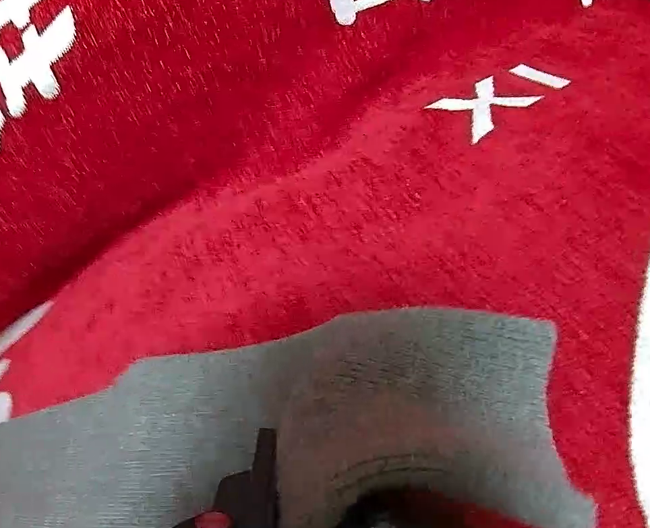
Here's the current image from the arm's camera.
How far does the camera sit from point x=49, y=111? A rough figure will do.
220 mm.

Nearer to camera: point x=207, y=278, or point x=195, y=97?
Point x=207, y=278.

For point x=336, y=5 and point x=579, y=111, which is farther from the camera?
Point x=336, y=5.

